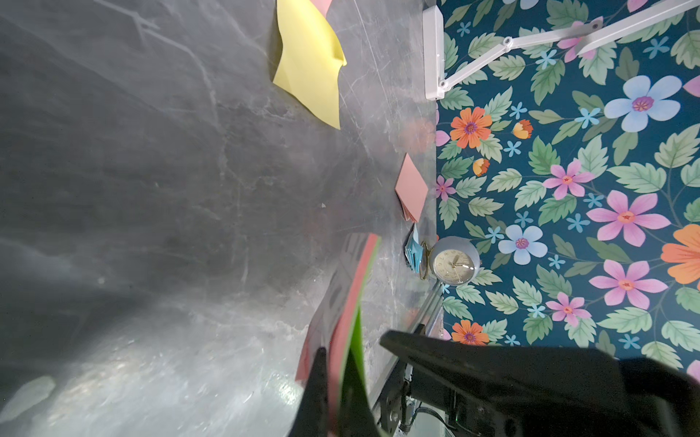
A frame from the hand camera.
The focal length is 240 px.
**How broad is the small round clock at (453,255)? A rough figure will do.**
0.09 meters wide.

**Distance of the small round clock at (453,255) from the lens? A rough figure will do.**
Around 0.46 meters.

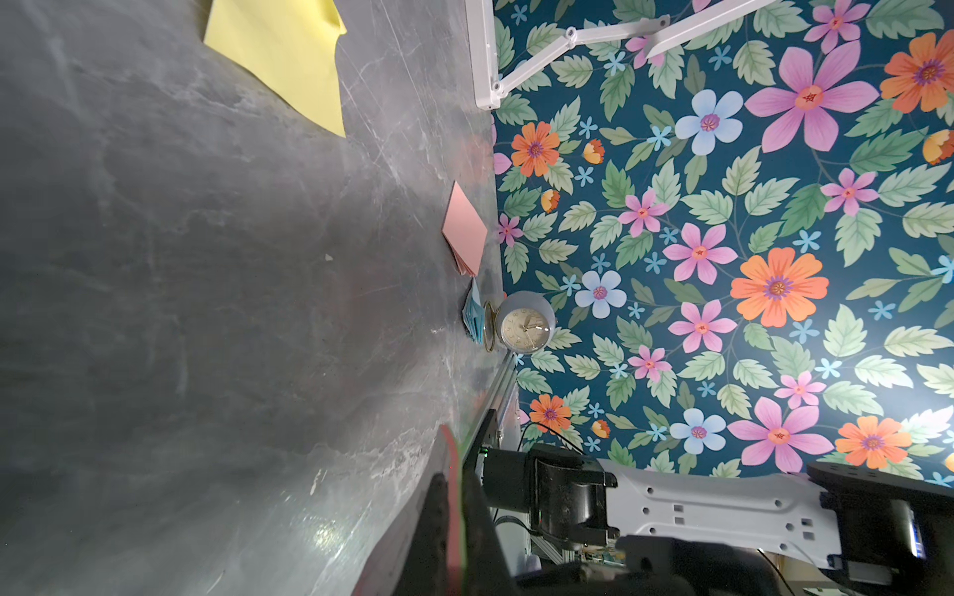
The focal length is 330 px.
**Distance of the white folding stand at (664,36) from the lens? A rough figure will do.**
Around 0.39 meters.

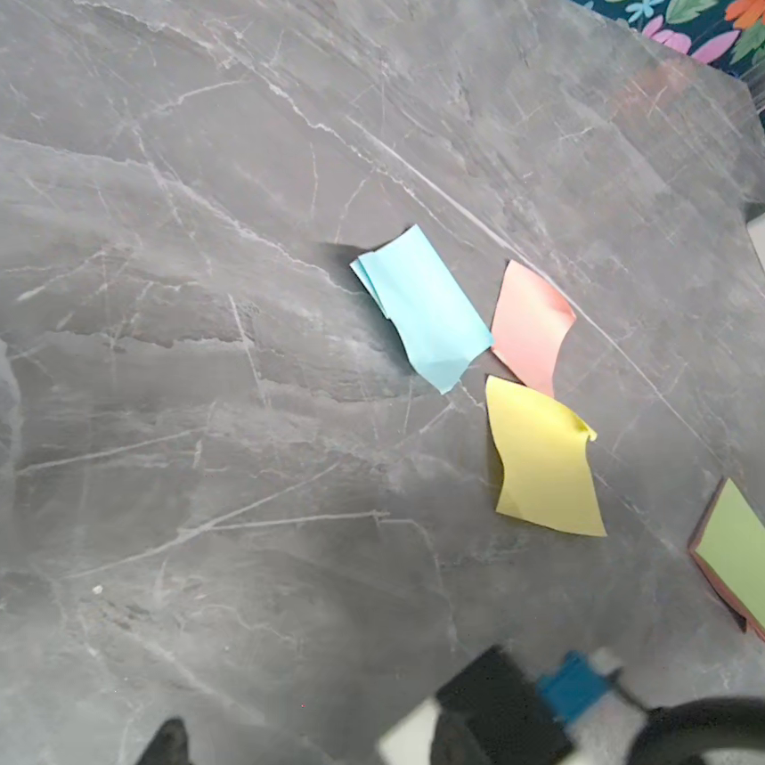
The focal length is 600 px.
**Distance of the blue page at (406,278) from the lens? A rough figure will do.**
Around 0.32 meters.

